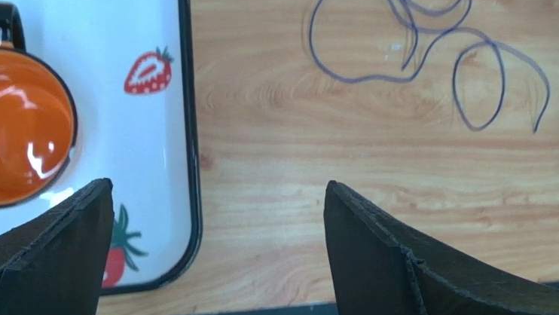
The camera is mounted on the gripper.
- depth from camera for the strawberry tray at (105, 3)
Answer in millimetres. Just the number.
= 351
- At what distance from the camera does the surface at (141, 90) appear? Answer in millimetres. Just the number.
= 359
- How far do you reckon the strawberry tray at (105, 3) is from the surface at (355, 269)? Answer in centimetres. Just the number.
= 31.1
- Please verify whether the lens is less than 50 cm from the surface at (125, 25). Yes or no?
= yes
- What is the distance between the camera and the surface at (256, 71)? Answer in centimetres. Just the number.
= 39.4
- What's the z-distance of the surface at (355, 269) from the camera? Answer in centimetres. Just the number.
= 11.8
